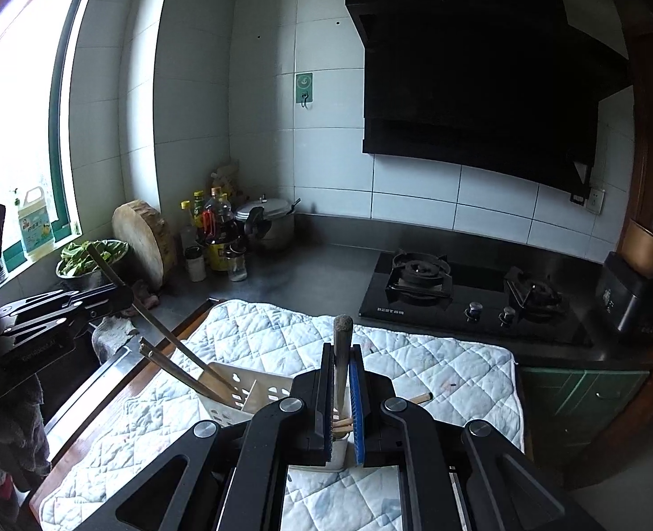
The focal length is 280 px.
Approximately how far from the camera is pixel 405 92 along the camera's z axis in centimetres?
76.0

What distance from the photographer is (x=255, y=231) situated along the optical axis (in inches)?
35.64

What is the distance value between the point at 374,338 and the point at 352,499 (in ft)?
1.17

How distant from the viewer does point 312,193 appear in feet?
3.66

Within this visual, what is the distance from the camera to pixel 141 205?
711 millimetres

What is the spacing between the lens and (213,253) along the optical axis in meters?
0.86

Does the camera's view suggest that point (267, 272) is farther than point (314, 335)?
Yes

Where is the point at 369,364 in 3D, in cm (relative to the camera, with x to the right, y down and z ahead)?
(8.4, 19.3, 51.1)

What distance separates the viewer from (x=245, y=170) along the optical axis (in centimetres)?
116.2

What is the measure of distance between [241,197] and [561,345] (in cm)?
131.3

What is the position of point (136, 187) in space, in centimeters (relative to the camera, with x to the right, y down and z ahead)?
(-73.2, -31.2, 84.2)

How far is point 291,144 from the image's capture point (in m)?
1.05

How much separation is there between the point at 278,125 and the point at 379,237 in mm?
627

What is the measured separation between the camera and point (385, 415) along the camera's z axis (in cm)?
7.7

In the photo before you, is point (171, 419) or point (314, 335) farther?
point (314, 335)

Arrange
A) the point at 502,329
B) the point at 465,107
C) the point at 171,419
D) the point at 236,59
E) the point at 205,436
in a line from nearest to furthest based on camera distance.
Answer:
the point at 205,436, the point at 171,419, the point at 502,329, the point at 465,107, the point at 236,59

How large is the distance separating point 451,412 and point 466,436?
427mm

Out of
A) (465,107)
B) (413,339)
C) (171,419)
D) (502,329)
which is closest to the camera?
(171,419)

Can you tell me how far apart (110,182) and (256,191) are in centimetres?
66.1

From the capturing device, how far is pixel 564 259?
82.5 cm

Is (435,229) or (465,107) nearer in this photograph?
(465,107)

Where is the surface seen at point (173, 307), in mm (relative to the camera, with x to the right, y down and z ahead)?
(-457, 118, 723)

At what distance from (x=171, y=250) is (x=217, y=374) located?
551 millimetres
